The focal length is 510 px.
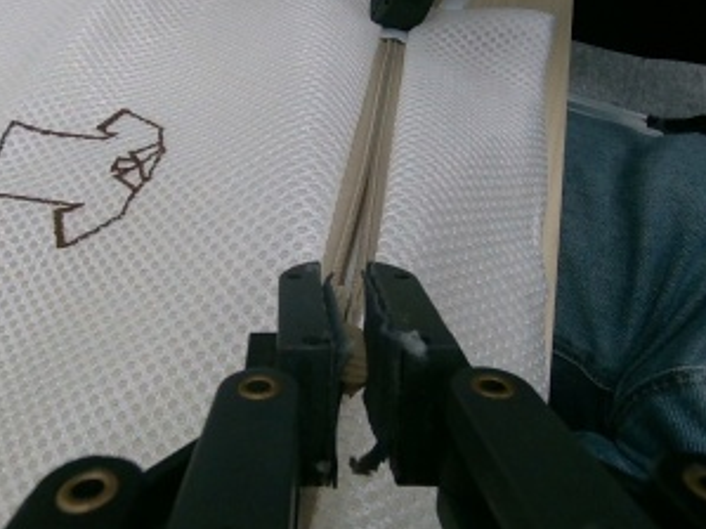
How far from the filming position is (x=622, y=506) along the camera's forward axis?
0.053 m

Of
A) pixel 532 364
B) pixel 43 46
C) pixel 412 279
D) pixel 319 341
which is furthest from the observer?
pixel 43 46

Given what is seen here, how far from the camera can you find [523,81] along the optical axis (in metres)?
0.234

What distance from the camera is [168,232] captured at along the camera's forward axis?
17.2 cm

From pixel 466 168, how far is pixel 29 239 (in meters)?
0.160

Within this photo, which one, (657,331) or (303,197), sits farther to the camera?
(657,331)

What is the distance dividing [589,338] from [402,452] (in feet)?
0.809

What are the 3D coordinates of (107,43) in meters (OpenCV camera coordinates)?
(-0.108, -0.098, 0.216)

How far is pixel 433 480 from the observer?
3.19 inches

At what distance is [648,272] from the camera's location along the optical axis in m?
0.286

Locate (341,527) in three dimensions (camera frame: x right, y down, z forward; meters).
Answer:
(-0.003, 0.058, 0.113)

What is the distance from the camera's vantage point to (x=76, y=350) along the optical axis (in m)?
0.146

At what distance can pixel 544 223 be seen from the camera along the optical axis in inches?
8.21

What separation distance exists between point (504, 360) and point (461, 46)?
147 millimetres

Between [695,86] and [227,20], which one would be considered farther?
[695,86]

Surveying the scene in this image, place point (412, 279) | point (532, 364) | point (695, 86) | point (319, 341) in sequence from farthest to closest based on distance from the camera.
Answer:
point (695, 86), point (532, 364), point (412, 279), point (319, 341)

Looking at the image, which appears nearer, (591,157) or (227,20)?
(227,20)

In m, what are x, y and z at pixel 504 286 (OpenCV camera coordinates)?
(0.052, 0.008, 0.185)

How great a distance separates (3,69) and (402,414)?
0.220 metres

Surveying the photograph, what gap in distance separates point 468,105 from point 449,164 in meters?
0.038

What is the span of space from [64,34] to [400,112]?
151 mm

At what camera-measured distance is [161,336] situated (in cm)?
15.2

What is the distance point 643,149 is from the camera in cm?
30.7
